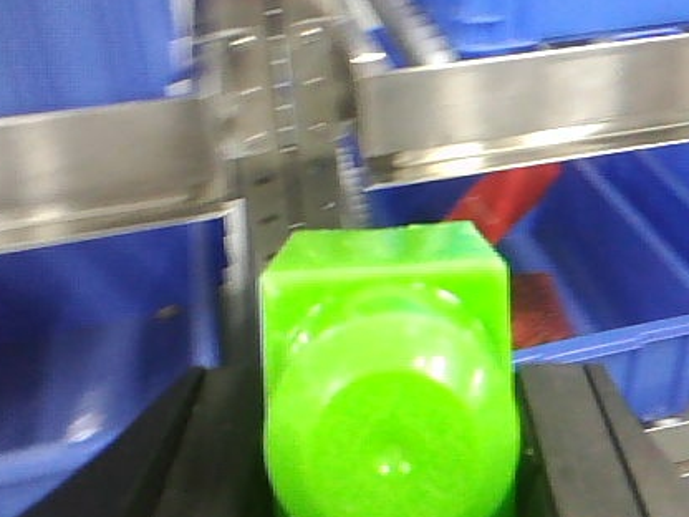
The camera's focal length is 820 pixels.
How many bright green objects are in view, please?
Just one.
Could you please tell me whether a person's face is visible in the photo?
No, there isn't one.
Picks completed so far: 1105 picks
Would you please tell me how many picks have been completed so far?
1105 picks.
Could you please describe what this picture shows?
A bright green object with a rounded front is held up close between dark gripper fingers, with blue bins on a metal rack behind it.
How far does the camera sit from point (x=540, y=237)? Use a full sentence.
Point (x=540, y=237) has a depth from the camera of 53.8 in.
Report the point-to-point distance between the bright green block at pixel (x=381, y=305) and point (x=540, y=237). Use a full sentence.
The bright green block at pixel (x=381, y=305) and point (x=540, y=237) are 51.5 in apart.
